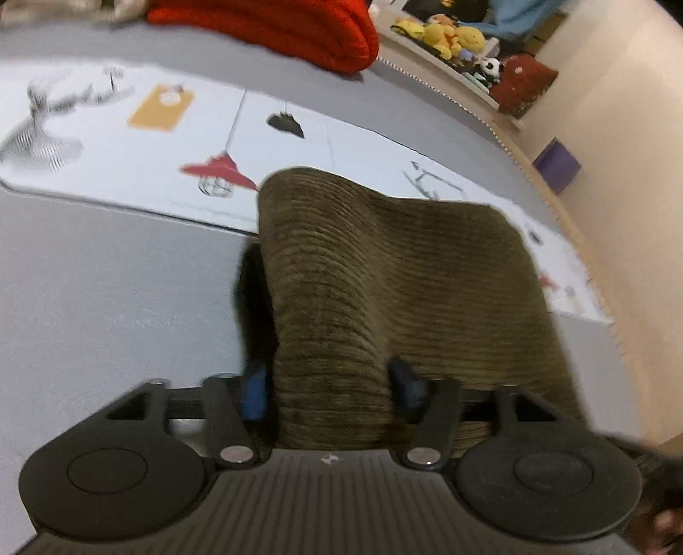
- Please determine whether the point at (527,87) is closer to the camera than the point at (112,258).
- No
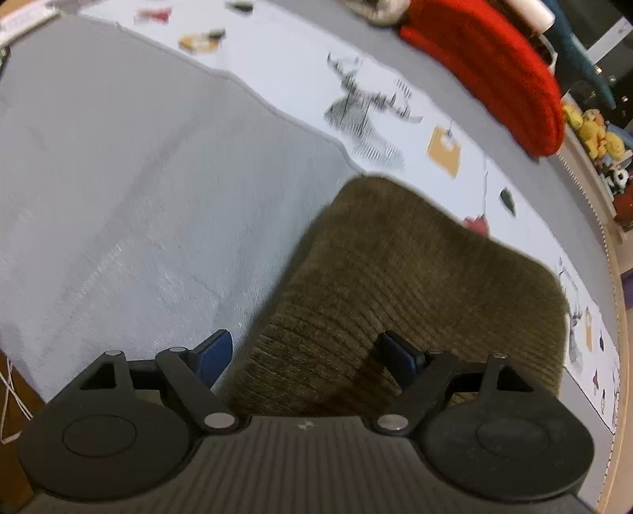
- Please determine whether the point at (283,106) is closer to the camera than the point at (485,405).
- No
